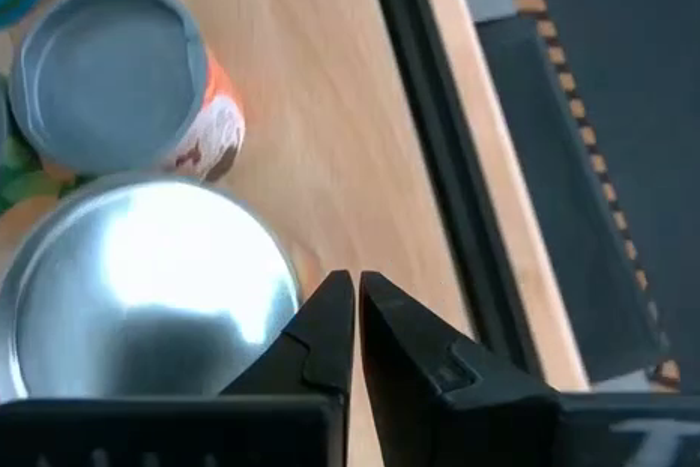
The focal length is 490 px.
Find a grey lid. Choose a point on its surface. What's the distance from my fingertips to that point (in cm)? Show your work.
Where the fingertips would meet: at (367, 302), depth ≈ 10.9 cm
Grey lid: at (147, 301), depth ≈ 11.6 cm
Ahead = object depth - fingertip depth = 11.6 - 10.9 = 0.7 cm
Right of the fingertips ≈ -5.1 cm
Down from the fingertips ≈ 0.1 cm
Total distance = √(ahead² + right² + down²) = √(0.7² + (-5.1)² + 0.1²) = 5.1 cm
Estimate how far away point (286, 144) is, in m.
0.20
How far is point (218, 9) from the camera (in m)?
0.21
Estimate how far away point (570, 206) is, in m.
0.60
